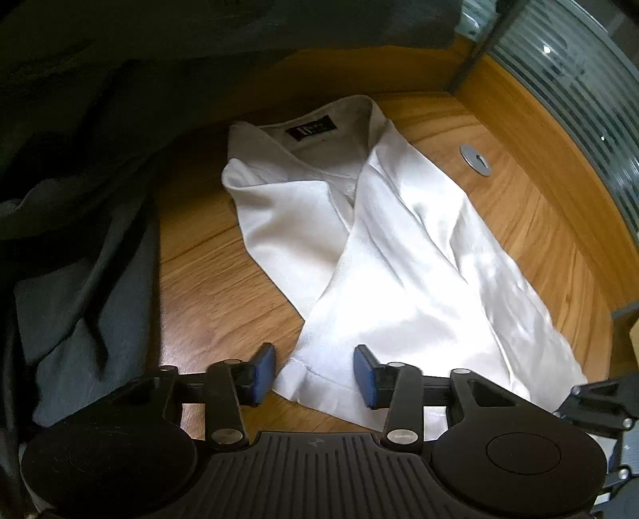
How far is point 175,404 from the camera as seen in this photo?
0.073 meters

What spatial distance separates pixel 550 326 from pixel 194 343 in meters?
0.370

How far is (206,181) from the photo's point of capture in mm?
203

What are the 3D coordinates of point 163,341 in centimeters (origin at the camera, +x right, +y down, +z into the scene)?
(-8.8, 3.8, 14.8)

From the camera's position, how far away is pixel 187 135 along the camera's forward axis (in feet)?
0.707

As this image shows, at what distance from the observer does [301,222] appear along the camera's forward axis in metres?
0.190

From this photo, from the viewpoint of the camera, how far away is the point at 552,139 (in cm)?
37.7

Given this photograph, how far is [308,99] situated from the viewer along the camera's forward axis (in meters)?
0.282

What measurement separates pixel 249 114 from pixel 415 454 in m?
0.280

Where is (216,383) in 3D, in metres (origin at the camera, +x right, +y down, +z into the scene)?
(-0.031, 0.033, 0.083)

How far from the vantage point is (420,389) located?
81 millimetres

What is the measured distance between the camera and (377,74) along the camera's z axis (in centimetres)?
31.2

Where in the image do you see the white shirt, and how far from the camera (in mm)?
(383, 256), 204 mm

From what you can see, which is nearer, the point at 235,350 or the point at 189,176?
the point at 235,350

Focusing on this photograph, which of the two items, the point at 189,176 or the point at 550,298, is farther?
the point at 550,298

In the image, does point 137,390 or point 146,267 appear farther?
point 146,267

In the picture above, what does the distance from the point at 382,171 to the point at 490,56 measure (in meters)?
0.413

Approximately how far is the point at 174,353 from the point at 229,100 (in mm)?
201
